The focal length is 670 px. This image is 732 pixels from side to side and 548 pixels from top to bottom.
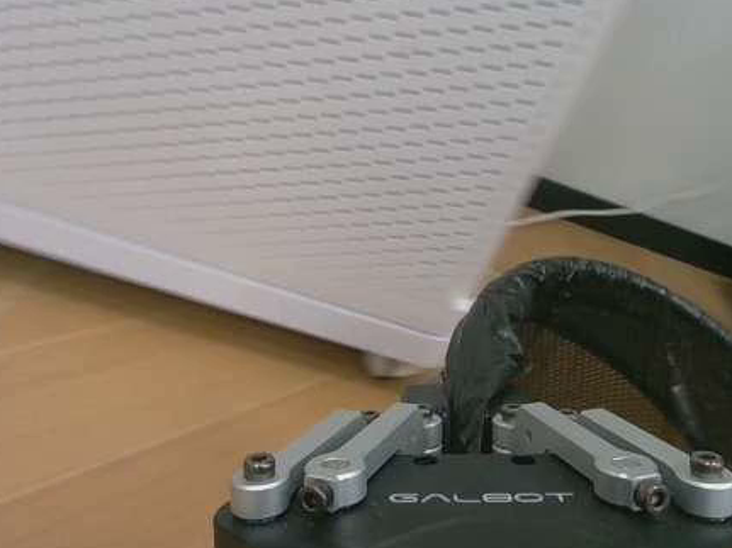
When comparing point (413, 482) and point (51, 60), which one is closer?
point (413, 482)

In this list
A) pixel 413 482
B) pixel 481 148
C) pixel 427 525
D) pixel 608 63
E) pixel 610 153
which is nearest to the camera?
pixel 427 525

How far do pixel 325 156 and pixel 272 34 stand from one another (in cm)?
10.2

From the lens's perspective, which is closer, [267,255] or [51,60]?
[51,60]

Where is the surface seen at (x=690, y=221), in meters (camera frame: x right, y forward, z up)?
(0.556, 1.100, 0.090)

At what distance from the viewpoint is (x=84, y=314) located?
0.663 metres

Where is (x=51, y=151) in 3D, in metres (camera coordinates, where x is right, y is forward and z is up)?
(-0.256, 0.565, 0.101)

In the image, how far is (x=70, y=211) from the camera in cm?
59.8

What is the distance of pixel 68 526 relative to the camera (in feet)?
1.671

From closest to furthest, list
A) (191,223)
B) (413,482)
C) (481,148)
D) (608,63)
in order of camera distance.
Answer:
(413,482)
(481,148)
(191,223)
(608,63)

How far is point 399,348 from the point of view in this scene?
64.8 cm

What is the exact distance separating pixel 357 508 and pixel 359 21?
395 mm

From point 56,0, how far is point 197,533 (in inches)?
16.08

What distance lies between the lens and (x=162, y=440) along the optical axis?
23.02 inches

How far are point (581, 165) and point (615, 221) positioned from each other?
12.2 cm

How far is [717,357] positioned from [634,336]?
0.040m

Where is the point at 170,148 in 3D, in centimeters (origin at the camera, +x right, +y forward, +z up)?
(-15.6, 55.0, 10.2)

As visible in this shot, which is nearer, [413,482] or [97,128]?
[413,482]

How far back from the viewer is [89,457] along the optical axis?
0.555 m

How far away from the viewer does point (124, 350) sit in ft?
2.117

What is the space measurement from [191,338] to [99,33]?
301 mm

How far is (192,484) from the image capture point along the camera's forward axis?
563 millimetres

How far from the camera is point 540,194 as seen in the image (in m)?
1.093
